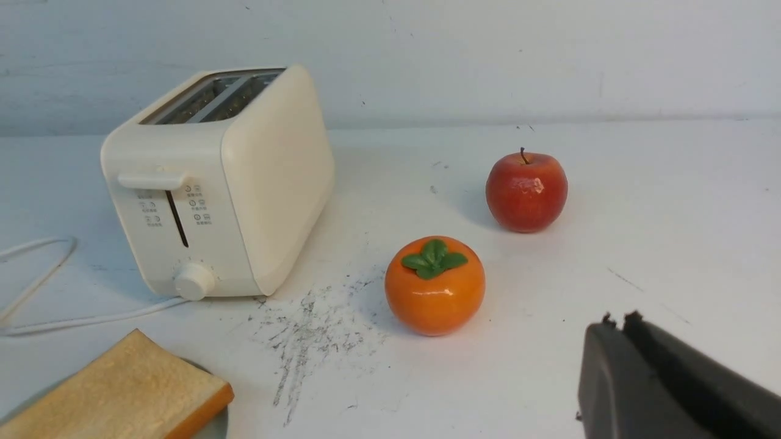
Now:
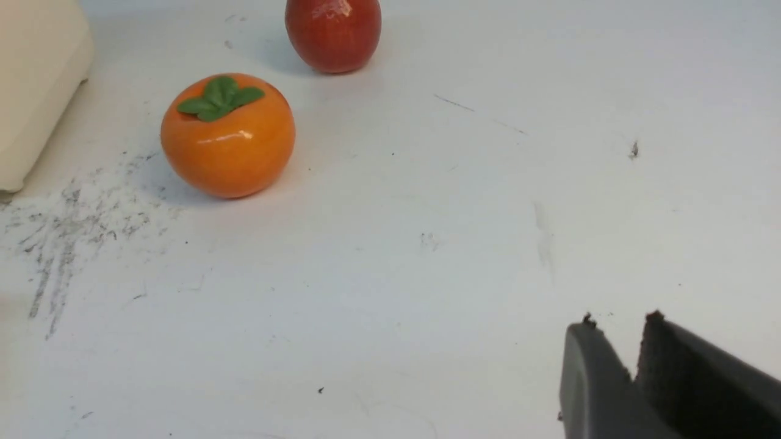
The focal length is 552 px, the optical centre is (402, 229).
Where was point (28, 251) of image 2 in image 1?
[275, 347]
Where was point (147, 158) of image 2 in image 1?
[365, 284]
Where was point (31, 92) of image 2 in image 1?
[295, 225]
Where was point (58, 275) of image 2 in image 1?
[295, 374]
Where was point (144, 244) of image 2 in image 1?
[357, 361]
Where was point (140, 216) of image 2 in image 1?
[356, 335]
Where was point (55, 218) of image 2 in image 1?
[295, 323]
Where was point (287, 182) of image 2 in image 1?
[471, 328]
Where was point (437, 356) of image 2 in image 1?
out of view
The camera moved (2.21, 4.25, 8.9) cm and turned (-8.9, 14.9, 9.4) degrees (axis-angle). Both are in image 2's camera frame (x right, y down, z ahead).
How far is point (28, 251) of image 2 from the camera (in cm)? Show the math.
Same point in image 1: (275, 347)
Lens distortion: small
With the camera's turn undone = (275, 347) rotated by (8.9, -14.9, -9.4) degrees = (133, 299)
Parallax in x = 133 - 28 = 105 px
Pixels from centre = 133 - 402 = -269 px
Depth = (focal length * move right - pixels from centre * move ahead) / parallax = (552 * 2.21 - (-269) * 8.9) / 105 = (1219.92 - (-2394.1)) / 105 = 3614.02 / 105 = 34.4 cm
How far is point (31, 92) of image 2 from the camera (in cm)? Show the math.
Same point in image 1: (295, 225)
Lens distortion: small
With the camera's turn undone = (295, 225) rotated by (8.9, -14.9, -9.4) degrees = (126, 166)
Parallax in x = 126 - 31 = 95 px
Pixels from centre = 126 - 402 = -276 px
Depth = (focal length * move right - pixels from centre * move ahead) / parallax = (552 * 2.21 - (-276) * 8.9) / 95 = (1219.92 - (-2456.4)) / 95 = 3676.32 / 95 = 38.7 cm
